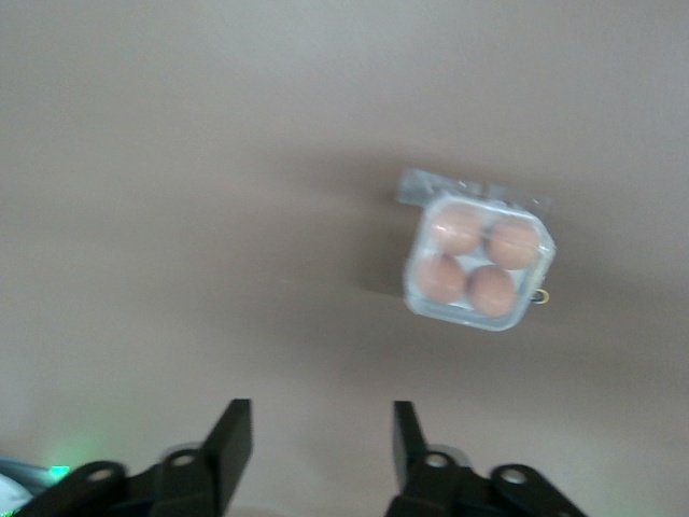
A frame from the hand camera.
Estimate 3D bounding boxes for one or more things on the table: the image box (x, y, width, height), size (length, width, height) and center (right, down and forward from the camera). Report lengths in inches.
1. clear plastic egg carton: [402, 171, 154, 160]; [4.7, 4.6, 2.3]; [4.5, 0.1, 14.3] in

